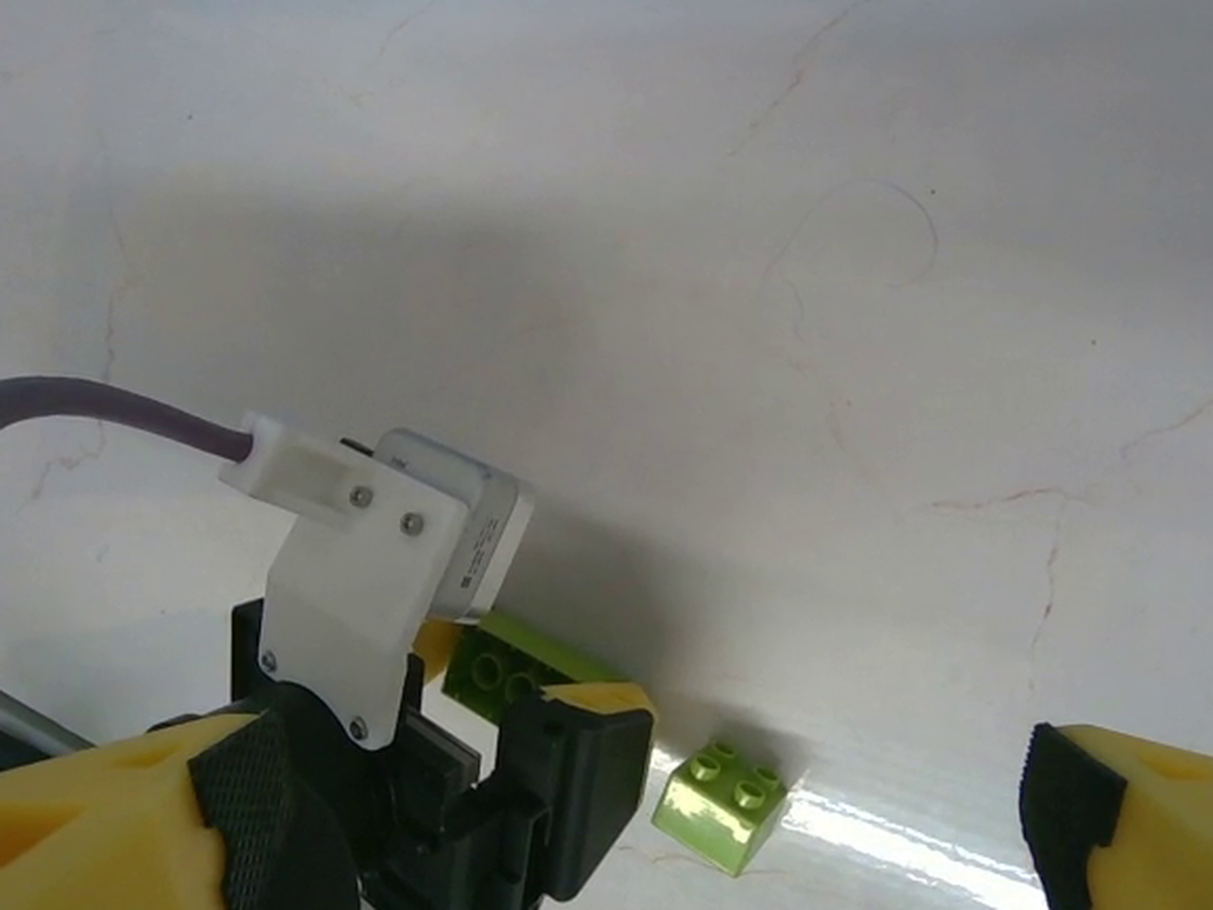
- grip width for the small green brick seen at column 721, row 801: 33 mm.
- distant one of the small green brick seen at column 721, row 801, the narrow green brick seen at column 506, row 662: The narrow green brick.
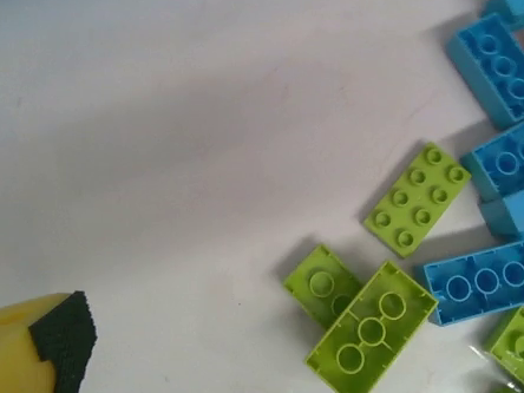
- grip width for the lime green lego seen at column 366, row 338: 31 mm.
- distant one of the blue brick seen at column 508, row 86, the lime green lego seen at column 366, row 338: The blue brick.
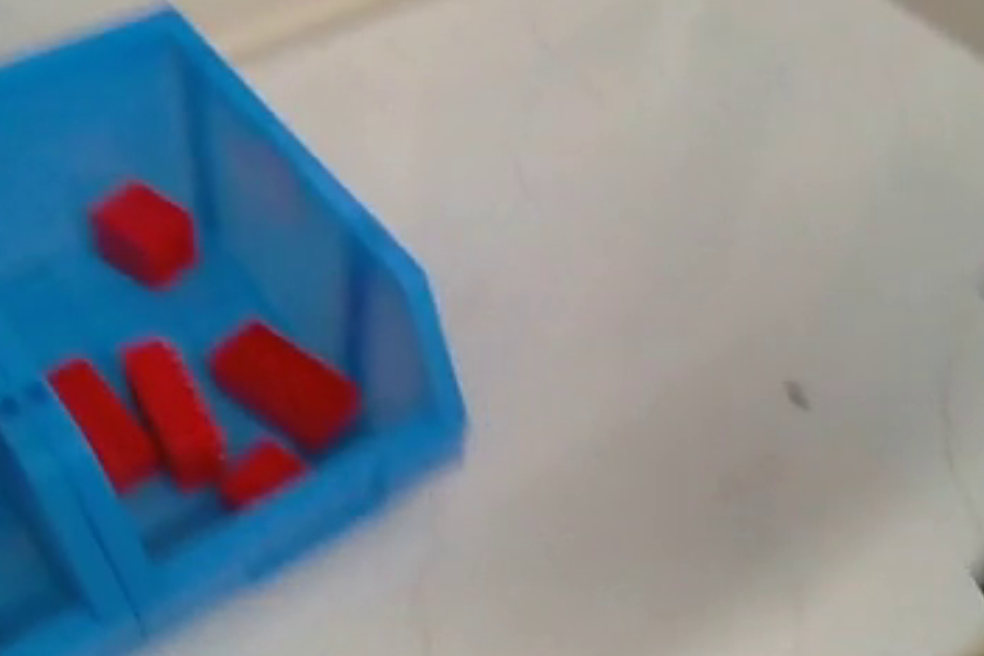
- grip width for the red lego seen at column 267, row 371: 35 mm.
